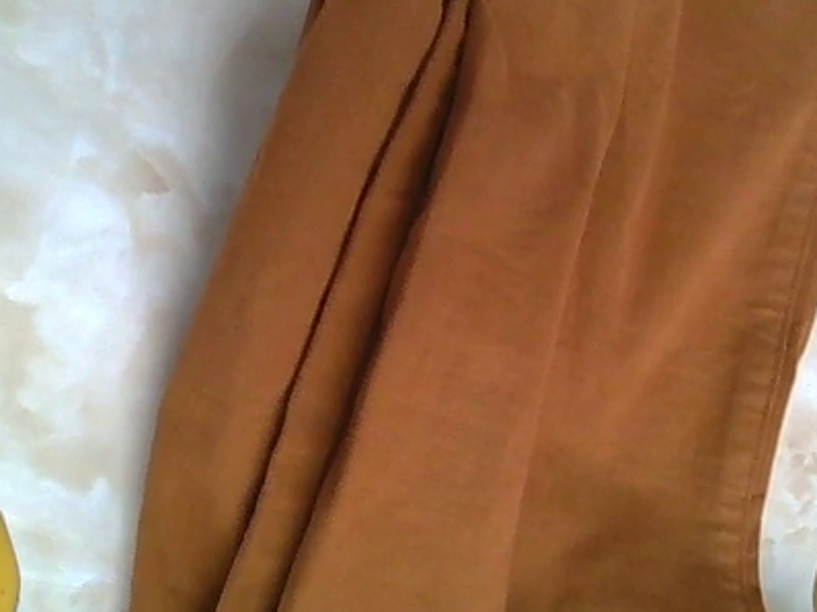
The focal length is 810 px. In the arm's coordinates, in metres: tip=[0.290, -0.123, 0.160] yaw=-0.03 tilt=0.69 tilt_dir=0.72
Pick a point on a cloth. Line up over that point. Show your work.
Cloth: at (473, 407)
Where the gripper would land: (153, 389)
Gap right in the image ≈ 0.076 m
Gap up in the image ≈ -0.006 m
Image right, in the arm's axes = (cos(yaw), sin(yaw)) = (cos(-0.03), sin(-0.03)) = (1.000, -0.030)
Image up, in the arm's axes = (-sin(yaw), cos(yaw)) = (0.030, 1.000)
Move = gap right × image right + gap up × image up = 0.076 × (1.000, -0.030) + (-0.006) × (0.030, 1.000) = (0.076, -0.008) m
Goal = tip + move = (0.290, -0.123) + (0.076, -0.008) = (0.366, -0.131) m
Length of the move = √(0.076² + (-0.008)²) = 0.076 m
Lined up before moving (within 0.02 m)? 0.076 ≥ 0.02, so no
